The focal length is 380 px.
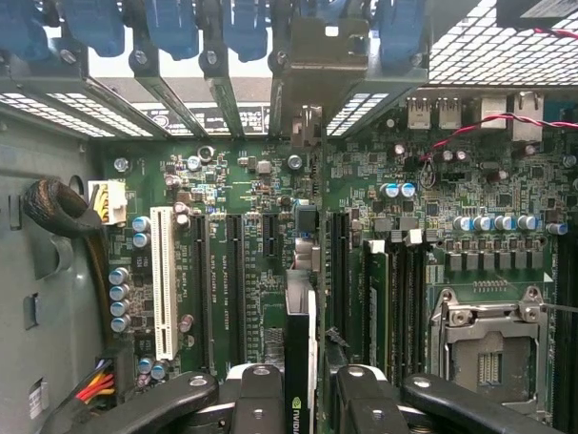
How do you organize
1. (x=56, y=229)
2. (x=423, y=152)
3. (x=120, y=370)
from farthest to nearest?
(x=423, y=152) → (x=120, y=370) → (x=56, y=229)

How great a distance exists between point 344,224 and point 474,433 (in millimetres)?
144

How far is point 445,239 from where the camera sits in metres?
0.229

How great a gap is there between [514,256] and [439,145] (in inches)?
3.32

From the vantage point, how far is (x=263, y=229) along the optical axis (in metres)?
0.221

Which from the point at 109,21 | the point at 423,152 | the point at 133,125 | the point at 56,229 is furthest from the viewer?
the point at 423,152

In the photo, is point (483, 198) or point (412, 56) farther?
point (483, 198)

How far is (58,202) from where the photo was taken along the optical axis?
0.530 feet

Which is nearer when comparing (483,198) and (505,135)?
(505,135)

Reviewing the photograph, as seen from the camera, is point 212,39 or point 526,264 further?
point 526,264

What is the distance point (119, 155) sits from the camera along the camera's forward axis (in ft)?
0.704

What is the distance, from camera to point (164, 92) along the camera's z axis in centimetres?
12.6

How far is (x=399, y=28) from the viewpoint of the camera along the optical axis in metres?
0.102

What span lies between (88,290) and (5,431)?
0.256 feet

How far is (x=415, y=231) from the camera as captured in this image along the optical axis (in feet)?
0.688

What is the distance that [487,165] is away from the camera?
0.749 feet

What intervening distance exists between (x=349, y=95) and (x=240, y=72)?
0.038m

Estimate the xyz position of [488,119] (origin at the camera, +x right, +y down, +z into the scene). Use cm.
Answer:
(10.2, -5.0, 19.3)

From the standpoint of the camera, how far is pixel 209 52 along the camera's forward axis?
0.108 meters

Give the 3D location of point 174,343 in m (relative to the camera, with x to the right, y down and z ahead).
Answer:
(-0.065, 0.072, 0.211)

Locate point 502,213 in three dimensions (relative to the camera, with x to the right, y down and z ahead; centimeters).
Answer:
(13.2, -0.2, 23.1)

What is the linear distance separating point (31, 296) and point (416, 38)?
177 mm

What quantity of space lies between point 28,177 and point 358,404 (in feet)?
0.517
